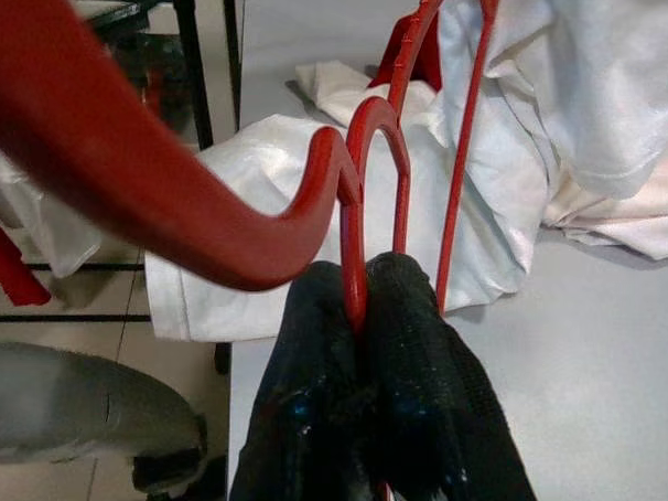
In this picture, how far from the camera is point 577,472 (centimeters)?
Relative to the camera, point 577,472 sits at a depth of 21.2cm.
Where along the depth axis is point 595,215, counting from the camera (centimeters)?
In this image, the depth of point 595,215 is roughly 29.3cm.
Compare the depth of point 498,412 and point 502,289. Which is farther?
When point 498,412 and point 502,289 are compared by camera distance, the farther is point 502,289.
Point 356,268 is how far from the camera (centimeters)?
The photo places point 356,268 at a depth of 7.7cm.
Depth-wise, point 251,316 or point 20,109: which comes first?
Between point 20,109 and point 251,316, the nearer to the camera turns out to be point 20,109.
